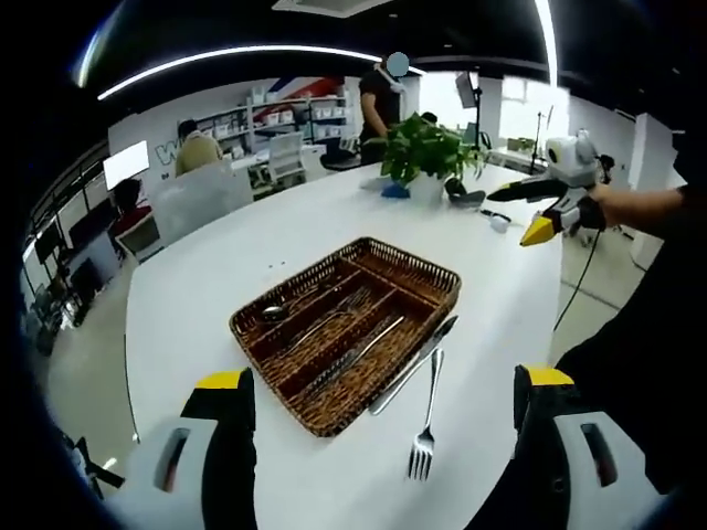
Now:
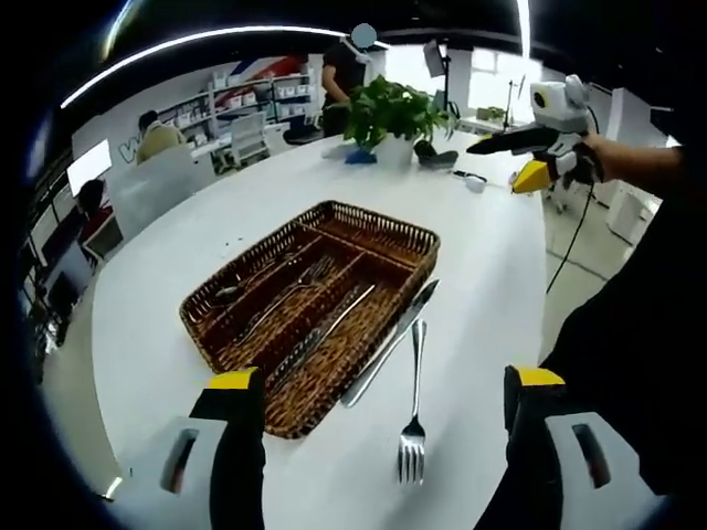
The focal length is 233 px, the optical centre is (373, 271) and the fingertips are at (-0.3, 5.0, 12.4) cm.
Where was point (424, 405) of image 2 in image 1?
[436, 419]
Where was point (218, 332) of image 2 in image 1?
[265, 345]
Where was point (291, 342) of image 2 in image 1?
[330, 359]
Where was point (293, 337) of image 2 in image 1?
[332, 355]
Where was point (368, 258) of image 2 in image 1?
[399, 295]
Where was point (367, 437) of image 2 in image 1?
[388, 441]
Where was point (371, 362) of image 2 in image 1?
[396, 380]
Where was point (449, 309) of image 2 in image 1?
[465, 340]
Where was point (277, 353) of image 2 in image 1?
[317, 367]
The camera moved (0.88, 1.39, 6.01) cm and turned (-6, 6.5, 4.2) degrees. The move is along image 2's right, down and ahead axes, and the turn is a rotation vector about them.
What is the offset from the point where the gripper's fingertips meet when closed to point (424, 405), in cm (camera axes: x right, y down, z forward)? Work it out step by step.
Match in image 1: (436, 419)
Lens distortion: too large to triangulate
Depth ~ 21.9 cm
Right of the camera ~ 5.4 cm
Down from the camera ~ 14.6 cm
From the fingertips = (right, down, depth) - fingertips = (5.4, 14.6, 21.9) - (-0.3, 5.0, 12.4) = (5.7, 9.6, 9.5) cm
Is that point where the fingertips would close? no
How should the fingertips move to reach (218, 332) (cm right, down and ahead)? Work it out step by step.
Match in image 1: (265, 345)
Lens distortion: too large to triangulate
Depth ~ 24.9 cm
Right of the camera ~ -20.5 cm
Down from the camera ~ 8.1 cm
From the fingertips = (right, down, depth) - fingertips = (-20.5, 8.1, 24.9) - (-0.3, 5.0, 12.4) = (-20.2, 3.1, 12.5) cm
Is that point where the fingertips would close? no
